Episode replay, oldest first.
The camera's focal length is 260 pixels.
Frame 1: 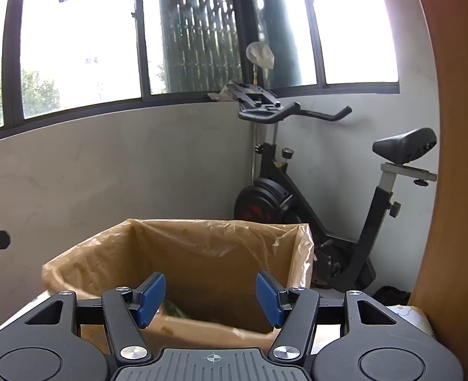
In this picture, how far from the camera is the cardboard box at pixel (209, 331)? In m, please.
0.163 meters
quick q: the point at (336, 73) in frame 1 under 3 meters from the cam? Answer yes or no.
yes
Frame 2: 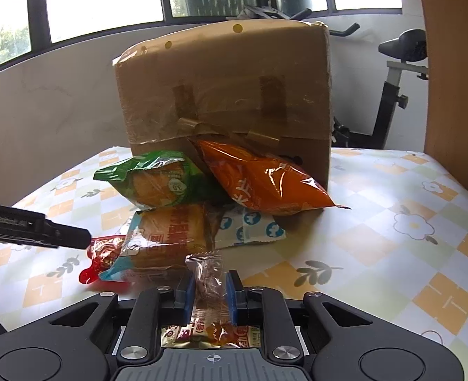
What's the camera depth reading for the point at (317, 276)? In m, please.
0.216 meters
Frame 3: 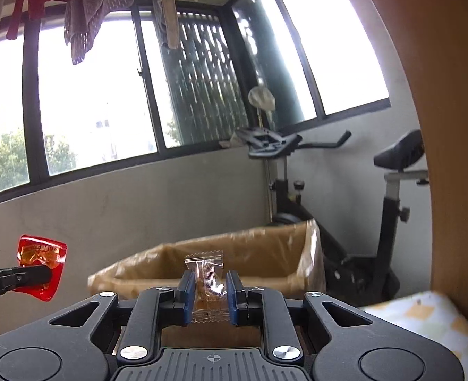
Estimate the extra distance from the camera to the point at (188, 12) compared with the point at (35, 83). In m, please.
0.653 meters
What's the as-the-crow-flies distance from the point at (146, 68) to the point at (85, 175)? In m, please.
0.813 meters
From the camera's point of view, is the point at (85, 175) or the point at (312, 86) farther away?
the point at (312, 86)
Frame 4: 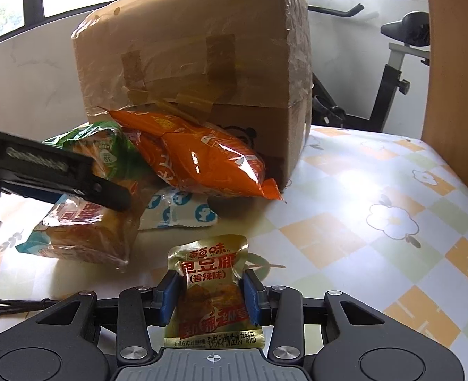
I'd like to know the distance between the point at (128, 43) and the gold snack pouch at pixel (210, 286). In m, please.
0.268 meters
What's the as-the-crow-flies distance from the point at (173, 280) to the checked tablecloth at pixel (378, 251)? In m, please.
0.169 meters
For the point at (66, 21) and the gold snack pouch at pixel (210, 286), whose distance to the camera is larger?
the point at (66, 21)
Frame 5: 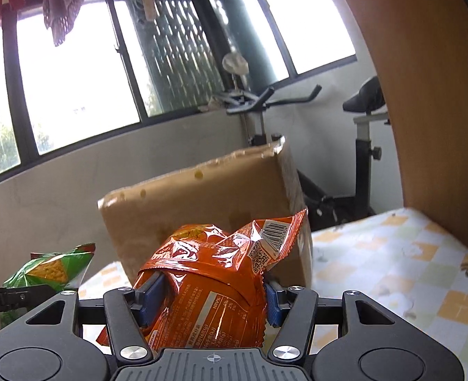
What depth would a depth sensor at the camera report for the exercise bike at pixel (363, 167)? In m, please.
0.956 meters
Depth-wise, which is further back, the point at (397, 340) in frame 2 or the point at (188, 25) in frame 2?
the point at (188, 25) in frame 2
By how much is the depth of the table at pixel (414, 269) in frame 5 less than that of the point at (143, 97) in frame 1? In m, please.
0.996 meters
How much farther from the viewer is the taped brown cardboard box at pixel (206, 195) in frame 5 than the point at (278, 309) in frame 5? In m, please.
0.226 meters
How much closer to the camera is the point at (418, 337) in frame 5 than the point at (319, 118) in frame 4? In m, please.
0.840 meters
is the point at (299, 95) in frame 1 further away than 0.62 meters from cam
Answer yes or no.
yes
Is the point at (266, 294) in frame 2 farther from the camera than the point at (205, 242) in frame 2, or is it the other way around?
the point at (205, 242) in frame 2
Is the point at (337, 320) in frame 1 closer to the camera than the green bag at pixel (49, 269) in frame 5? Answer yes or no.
yes
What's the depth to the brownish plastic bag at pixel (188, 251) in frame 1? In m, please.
0.383 meters
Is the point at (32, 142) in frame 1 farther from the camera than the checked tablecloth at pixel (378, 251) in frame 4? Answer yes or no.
yes
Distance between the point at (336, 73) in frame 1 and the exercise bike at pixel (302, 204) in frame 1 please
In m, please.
0.775 meters
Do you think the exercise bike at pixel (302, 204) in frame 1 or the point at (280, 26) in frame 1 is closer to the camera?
the exercise bike at pixel (302, 204) in frame 1
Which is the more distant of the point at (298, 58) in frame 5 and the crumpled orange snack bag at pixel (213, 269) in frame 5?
the point at (298, 58) in frame 5
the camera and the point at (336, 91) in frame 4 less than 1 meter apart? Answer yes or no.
no
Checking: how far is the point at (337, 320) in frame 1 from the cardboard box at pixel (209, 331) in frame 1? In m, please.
0.110 meters
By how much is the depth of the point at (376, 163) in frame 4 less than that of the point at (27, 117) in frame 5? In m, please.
0.777 meters
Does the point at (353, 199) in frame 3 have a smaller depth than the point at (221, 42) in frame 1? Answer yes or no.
yes
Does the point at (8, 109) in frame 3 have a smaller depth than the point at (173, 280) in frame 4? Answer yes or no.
no
